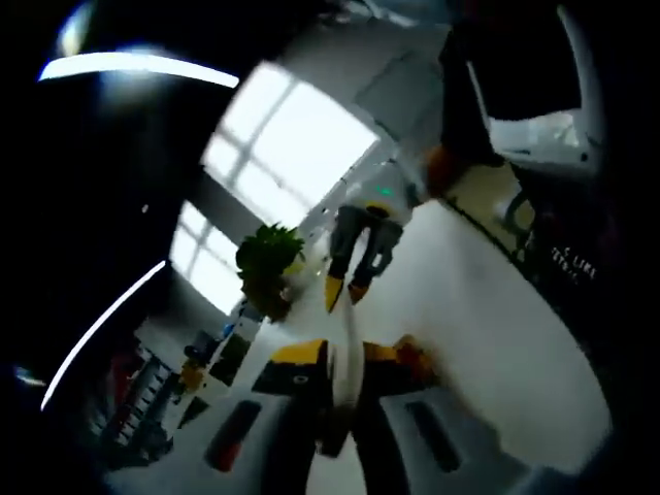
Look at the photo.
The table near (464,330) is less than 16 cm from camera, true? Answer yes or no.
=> no
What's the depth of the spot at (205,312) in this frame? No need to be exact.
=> around 368 cm
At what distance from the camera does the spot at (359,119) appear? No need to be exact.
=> around 205 cm
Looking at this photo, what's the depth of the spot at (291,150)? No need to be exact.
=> around 232 cm
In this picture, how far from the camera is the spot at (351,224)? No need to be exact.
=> around 26 cm
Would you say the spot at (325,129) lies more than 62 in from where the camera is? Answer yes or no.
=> yes
